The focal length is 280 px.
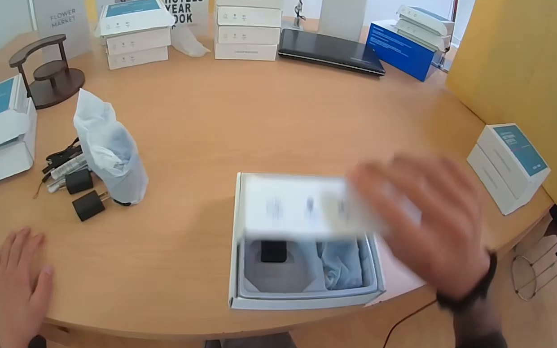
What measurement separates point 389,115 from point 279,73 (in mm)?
310

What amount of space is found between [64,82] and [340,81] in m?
0.763

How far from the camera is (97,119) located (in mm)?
304

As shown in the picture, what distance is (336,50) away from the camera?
101.8 cm

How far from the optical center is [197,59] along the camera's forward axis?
27.37 inches

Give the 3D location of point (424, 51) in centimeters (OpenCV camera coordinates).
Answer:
(51.2, -38.4, 76.7)

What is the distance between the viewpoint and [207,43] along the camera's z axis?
810mm

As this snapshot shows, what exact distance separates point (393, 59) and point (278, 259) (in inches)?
33.35

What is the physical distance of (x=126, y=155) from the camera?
297 millimetres

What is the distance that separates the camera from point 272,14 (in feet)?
2.099

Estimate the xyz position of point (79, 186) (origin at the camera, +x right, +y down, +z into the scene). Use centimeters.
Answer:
(-29.8, 2.8, 33.8)

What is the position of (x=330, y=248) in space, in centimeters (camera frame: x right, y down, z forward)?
(6.3, 8.9, 31.6)

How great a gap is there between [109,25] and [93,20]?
0.243 meters

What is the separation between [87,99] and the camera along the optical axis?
0.300 metres

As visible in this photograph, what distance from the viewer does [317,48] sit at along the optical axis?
41.16 inches

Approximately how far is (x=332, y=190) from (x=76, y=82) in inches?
27.49

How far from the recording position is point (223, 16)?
617mm
